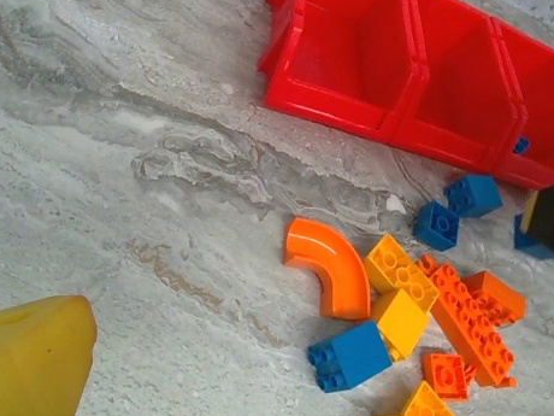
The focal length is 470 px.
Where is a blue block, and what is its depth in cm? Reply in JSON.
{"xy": [354, 356], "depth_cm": 30.3}
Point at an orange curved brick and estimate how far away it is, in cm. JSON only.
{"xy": [313, 247], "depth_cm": 34.7}
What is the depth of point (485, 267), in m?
0.45
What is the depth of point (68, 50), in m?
0.34
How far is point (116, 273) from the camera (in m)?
0.29
